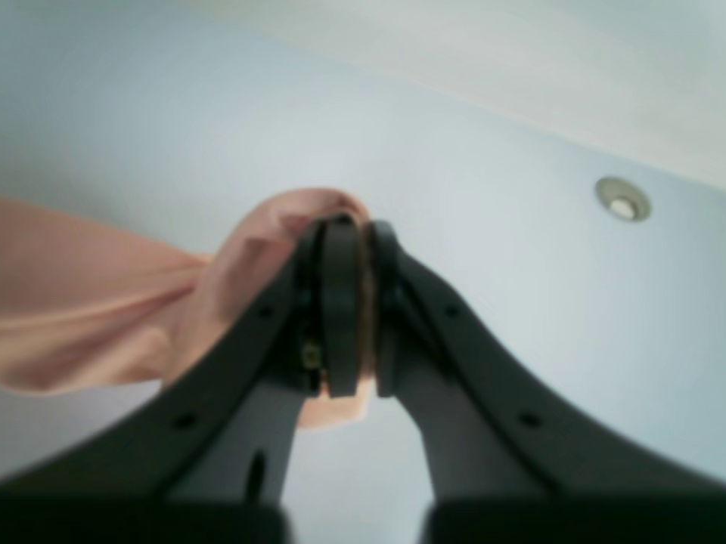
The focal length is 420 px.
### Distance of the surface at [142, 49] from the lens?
45.3 centimeters

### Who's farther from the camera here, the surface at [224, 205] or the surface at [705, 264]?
The surface at [705, 264]

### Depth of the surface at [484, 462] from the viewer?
6.1 centimeters

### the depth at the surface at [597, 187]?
48.0 centimeters

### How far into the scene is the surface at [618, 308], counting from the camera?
39.9 centimeters

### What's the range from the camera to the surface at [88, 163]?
37.0 centimeters

